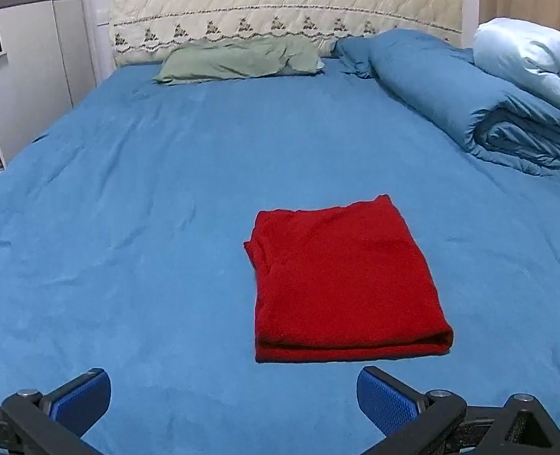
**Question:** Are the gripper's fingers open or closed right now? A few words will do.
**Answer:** Open, with fingers wide apart

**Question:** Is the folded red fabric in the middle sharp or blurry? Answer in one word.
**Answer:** Sharp

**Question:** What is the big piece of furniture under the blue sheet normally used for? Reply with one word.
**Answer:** Sleeping

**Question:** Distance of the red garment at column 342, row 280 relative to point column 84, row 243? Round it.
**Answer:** about 38 centimeters

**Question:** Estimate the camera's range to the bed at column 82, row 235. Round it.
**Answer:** about 54 centimeters

